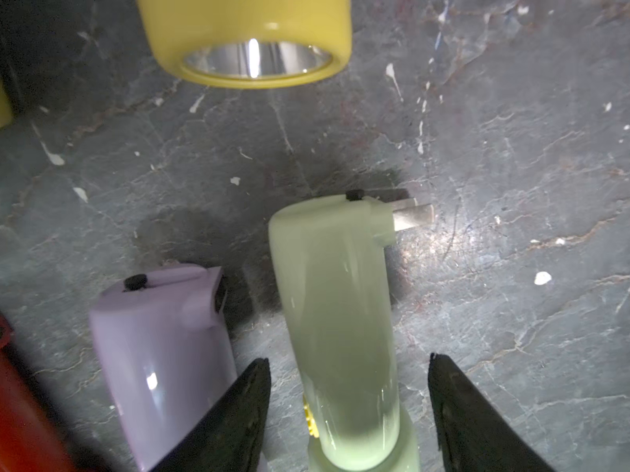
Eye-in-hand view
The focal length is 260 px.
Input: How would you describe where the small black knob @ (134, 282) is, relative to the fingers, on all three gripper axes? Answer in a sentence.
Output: The end effector reaches the small black knob @ (134, 282) with its fingertips after moving 7.3 cm to the left, 3.2 cm up and 0.9 cm forward.
